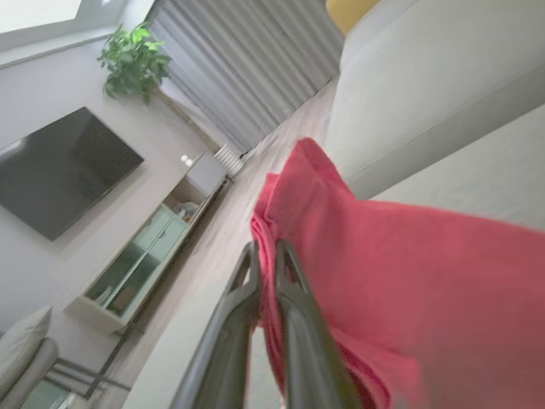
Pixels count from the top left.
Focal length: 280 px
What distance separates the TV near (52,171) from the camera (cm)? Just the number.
213.2

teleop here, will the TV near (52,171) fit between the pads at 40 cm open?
no

